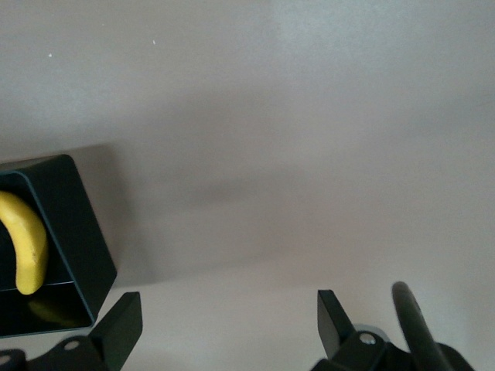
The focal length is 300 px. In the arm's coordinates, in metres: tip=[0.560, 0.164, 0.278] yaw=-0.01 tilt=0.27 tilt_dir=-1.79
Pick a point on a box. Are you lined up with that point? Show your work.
Box: at (73, 225)
Where the gripper would land: (250, 156)
Gap right in the image ≈ -0.235 m
Gap up in the image ≈ -0.075 m
Image right, in the arm's axes = (cos(yaw), sin(yaw)) = (cos(-0.01), sin(-0.01)) = (1.000, -0.010)
Image up, in the arm's axes = (-sin(yaw), cos(yaw)) = (0.010, 1.000)
Move = gap right × image right + gap up × image up = -0.235 × (1.000, -0.010) + (-0.075) × (0.010, 1.000) = (-0.236, -0.073) m
New position = tip + move = (0.560, 0.164) + (-0.236, -0.073) = (0.324, 0.091) m
Distance to move = √((-0.236)² + (-0.073)²) = 0.247 m
Lined up (within 0.02 m)? 0.247 ≥ 0.02, so no
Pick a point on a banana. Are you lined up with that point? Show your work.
Banana: at (23, 239)
Where the gripper would land: (250, 156)
Gap right in the image ≈ -0.338 m
Gap up in the image ≈ -0.115 m
Image right, in the arm's axes = (cos(yaw), sin(yaw)) = (cos(-0.01), sin(-0.01)) = (1.000, -0.010)
Image up, in the arm's axes = (-sin(yaw), cos(yaw)) = (0.010, 1.000)
Move = gap right × image right + gap up × image up = -0.338 × (1.000, -0.010) + (-0.115) × (0.010, 1.000) = (-0.339, -0.112) m
New position = tip + move = (0.560, 0.164) + (-0.339, -0.112) = (0.221, 0.052) m
Distance to move = √((-0.339)² + (-0.112)²) = 0.357 m
Lined up (within 0.02 m)? 0.357 ≥ 0.02, so no
